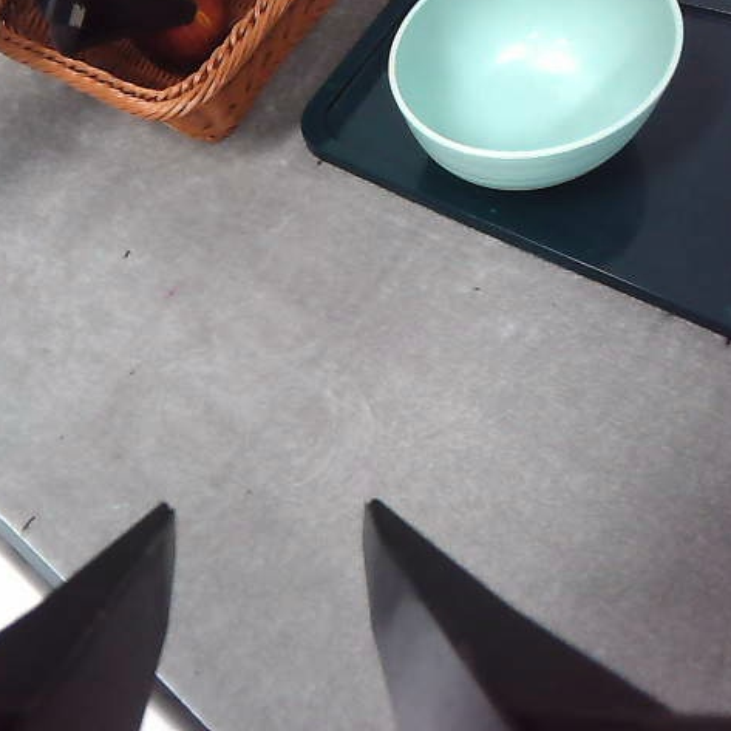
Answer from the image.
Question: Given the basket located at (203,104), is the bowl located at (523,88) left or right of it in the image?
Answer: right

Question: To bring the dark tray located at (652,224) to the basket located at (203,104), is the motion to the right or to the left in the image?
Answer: left

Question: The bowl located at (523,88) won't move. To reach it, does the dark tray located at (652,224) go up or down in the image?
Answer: up

